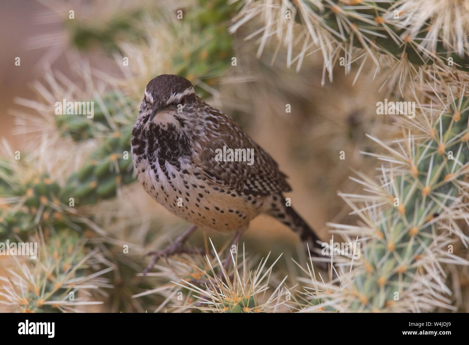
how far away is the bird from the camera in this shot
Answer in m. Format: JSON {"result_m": 0.286}
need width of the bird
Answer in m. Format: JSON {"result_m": 0.082}
